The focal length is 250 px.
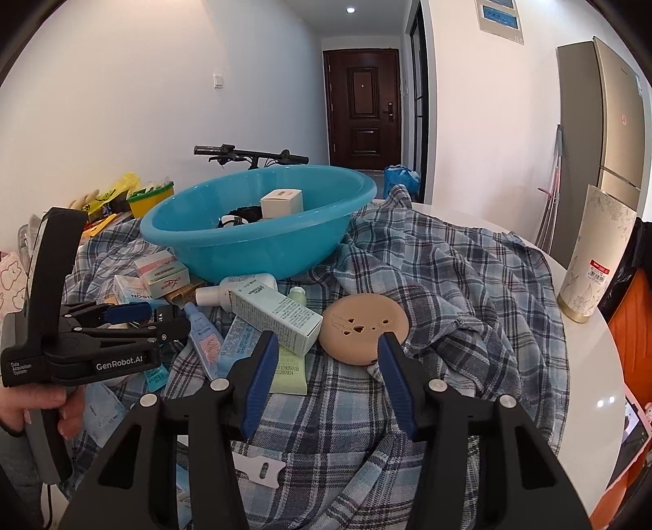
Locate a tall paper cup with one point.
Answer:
(593, 261)

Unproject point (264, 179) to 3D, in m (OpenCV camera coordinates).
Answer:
(-0.122, -0.188, 0.476)

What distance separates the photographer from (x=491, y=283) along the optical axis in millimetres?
277

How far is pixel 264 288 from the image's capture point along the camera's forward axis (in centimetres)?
21.3

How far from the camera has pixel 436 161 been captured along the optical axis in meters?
1.327

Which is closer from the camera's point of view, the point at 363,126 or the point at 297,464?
the point at 297,464

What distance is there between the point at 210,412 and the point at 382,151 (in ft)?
14.121

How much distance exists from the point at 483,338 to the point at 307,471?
0.175m

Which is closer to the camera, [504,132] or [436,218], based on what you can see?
[436,218]

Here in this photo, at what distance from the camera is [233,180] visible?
45.8 cm

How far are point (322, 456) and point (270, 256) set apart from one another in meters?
0.190

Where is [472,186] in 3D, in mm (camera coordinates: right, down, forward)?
(952, -556, 1342)

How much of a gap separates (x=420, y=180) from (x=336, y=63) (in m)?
2.539

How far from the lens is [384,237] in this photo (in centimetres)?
34.8

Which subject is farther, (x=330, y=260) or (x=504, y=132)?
(x=504, y=132)

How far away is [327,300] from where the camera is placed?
0.898 ft

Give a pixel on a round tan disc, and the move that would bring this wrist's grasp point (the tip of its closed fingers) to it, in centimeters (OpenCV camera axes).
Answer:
[363,330], offset (3.1, 1.3, 7.7)

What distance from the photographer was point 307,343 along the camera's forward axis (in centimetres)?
18.6

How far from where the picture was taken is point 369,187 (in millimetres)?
300
